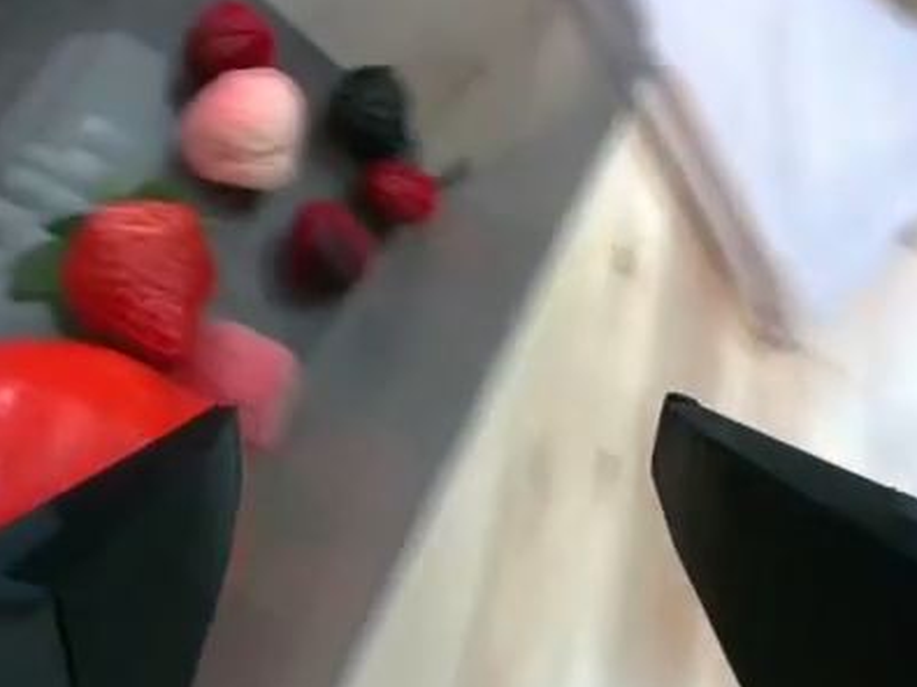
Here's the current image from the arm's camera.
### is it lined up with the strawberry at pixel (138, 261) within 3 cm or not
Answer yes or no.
No.

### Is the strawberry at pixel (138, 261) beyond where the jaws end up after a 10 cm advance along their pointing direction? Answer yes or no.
No.

